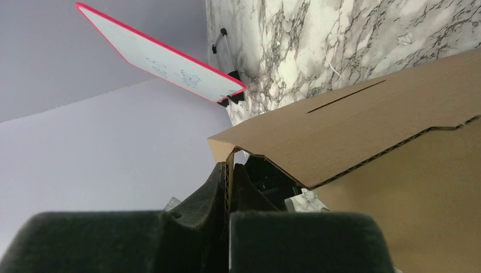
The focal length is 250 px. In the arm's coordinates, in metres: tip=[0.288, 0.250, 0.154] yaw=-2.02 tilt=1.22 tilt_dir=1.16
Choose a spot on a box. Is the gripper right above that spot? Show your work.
Box: at (375, 142)
Spot straight below the gripper: (411, 111)
Error right in the image ≈ 0.041 m (measured parallel to the ground, though from here the point appears left of the landing spot)
Error up in the image ≈ 0.056 m (measured parallel to the ground, though from here the point appears below the landing spot)
Image right, in the arm's axes = (cos(yaw), sin(yaw)) = (cos(-2.02), sin(-2.02)) = (-0.434, -0.901)
Image up, in the arm's axes = (-sin(yaw), cos(yaw)) = (0.901, -0.434)
Move = error right · image right + error up · image up = 0.041 · (-0.434, -0.901) + 0.056 · (0.901, -0.434) = (0.033, -0.061) m
Goal = tip + move = (0.288, 0.250) + (0.033, -0.061) = (0.321, 0.189) m
Length of the move = √(0.033² + (-0.061)²) = 0.069 m
Lined up (within 0.02 m)? 0.069 ≥ 0.02, so no
